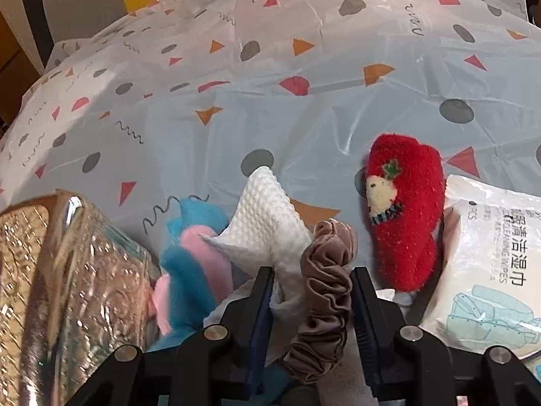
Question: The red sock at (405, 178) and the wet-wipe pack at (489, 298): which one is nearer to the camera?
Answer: Closer: the wet-wipe pack

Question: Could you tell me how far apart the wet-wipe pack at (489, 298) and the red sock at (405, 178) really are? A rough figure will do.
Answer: Around 8 centimetres.

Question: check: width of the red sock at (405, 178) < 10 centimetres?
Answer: Yes.

